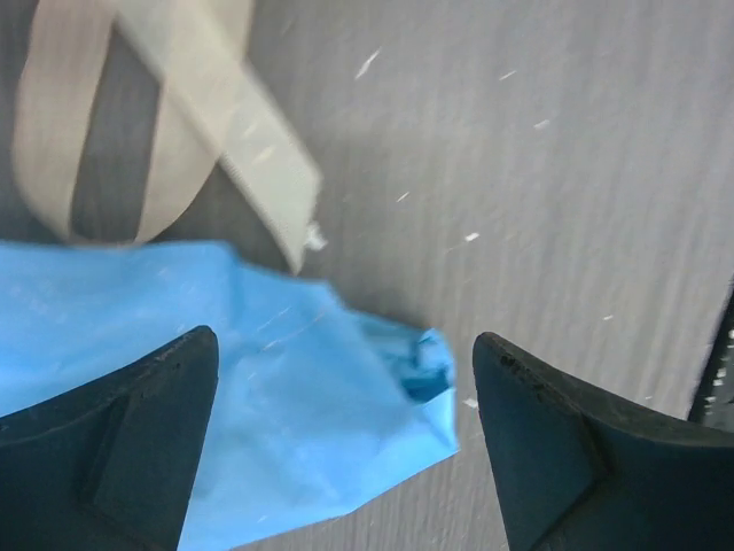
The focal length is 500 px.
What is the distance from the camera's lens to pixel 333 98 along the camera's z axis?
0.571 feet

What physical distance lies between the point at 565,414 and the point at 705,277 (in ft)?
0.61

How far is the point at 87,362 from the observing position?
17.2 centimetres

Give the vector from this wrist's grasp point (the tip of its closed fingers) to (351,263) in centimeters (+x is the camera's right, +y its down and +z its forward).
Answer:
(0.1, -2.4, 4.6)

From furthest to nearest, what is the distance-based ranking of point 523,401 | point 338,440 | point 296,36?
point 338,440 → point 296,36 → point 523,401

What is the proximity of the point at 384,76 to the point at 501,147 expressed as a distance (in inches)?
2.05

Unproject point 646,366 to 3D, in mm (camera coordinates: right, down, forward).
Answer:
(132, 43, 237)

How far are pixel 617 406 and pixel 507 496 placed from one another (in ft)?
0.14

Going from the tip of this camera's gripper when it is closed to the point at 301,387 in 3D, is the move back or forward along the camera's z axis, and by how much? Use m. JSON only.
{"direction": "forward", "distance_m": 0.034}

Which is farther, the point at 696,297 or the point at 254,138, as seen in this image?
the point at 696,297

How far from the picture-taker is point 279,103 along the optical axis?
17.2cm

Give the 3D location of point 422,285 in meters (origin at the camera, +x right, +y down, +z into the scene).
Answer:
(0.022, 0.004, 0.203)

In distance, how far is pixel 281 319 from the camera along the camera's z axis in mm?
182

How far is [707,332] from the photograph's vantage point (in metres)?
0.24

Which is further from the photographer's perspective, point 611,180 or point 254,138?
point 611,180

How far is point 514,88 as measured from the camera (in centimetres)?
18.4

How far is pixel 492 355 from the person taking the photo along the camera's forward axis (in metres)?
0.13

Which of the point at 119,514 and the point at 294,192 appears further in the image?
the point at 294,192

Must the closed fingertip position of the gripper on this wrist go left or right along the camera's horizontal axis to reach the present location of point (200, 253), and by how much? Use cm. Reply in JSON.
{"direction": "left", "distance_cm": 5.2}

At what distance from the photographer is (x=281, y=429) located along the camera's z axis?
184mm

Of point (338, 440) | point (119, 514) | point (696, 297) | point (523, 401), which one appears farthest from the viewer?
point (696, 297)

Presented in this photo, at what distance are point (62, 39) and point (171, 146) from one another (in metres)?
0.04

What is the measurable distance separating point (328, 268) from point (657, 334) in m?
0.16

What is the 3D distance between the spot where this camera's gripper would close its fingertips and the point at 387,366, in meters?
0.05

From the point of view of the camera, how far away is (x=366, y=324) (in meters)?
0.20

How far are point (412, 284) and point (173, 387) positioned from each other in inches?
4.42

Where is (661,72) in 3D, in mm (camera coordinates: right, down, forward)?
(112, -78, 192)
